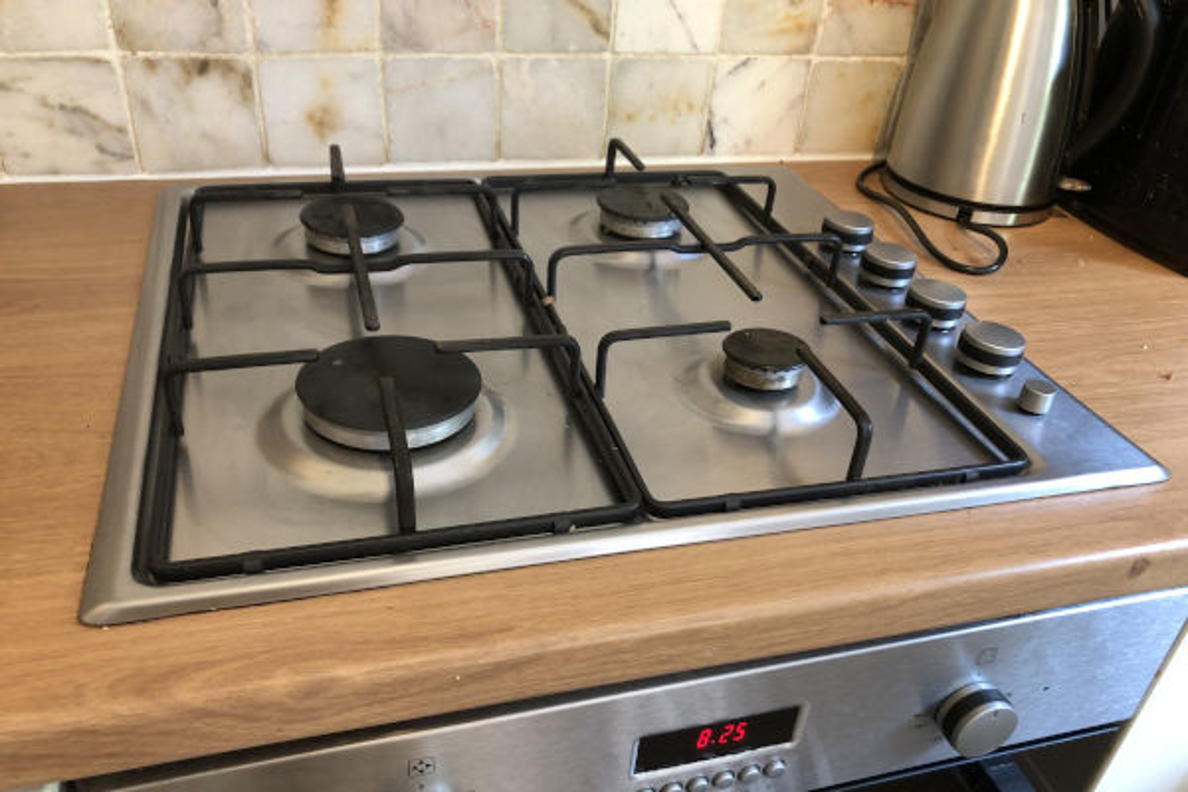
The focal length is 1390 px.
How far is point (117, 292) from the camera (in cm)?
83.5
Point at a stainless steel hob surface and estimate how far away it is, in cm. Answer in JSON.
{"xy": [533, 414], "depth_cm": 75.3}
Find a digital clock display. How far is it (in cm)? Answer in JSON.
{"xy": [715, 739], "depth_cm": 71.1}
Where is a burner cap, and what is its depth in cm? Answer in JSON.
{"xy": [416, 391], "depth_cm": 72.3}
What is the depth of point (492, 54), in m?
1.014
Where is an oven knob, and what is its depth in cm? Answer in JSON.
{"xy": [977, 719], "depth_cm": 73.1}
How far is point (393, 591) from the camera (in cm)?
64.1
